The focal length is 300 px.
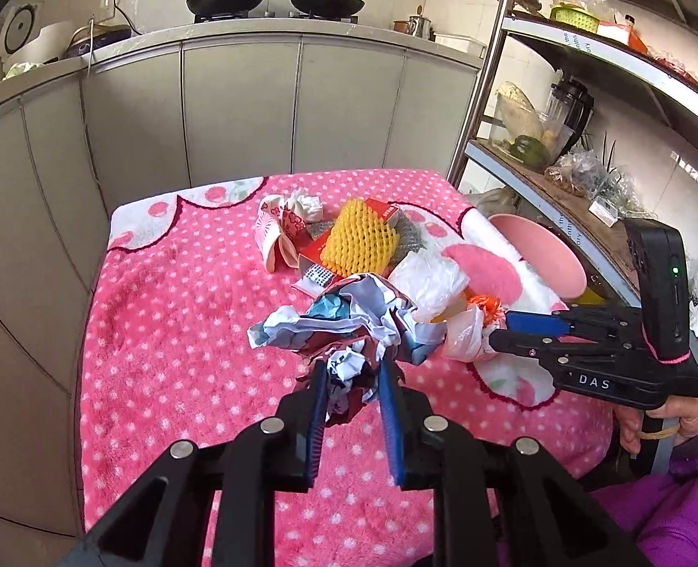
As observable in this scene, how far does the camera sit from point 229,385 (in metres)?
0.200

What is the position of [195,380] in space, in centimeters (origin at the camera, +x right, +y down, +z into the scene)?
(-11.5, 7.2, 19.7)

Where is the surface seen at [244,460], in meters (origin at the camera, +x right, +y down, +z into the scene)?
(-0.026, 0.043, 0.061)

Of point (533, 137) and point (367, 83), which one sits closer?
point (533, 137)

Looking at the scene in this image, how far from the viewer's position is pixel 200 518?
0.051m

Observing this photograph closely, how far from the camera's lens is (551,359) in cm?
16.3

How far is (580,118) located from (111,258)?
1.015 meters

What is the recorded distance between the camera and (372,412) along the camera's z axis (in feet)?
0.662

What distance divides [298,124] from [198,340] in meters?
0.987

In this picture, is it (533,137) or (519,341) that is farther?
(533,137)

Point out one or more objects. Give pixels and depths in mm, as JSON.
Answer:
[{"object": "crumpled printed wrapper", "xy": [352, 322], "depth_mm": 138}, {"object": "pink dotted fleece blanket", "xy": [171, 332], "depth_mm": 222}]

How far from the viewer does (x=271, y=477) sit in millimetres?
62

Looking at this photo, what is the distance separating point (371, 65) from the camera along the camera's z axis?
2.911 feet

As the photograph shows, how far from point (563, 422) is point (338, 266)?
237mm

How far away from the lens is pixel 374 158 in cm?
120.1

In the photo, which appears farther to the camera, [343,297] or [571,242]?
[571,242]

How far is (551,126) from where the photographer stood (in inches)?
22.36

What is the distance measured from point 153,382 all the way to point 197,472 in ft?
0.558
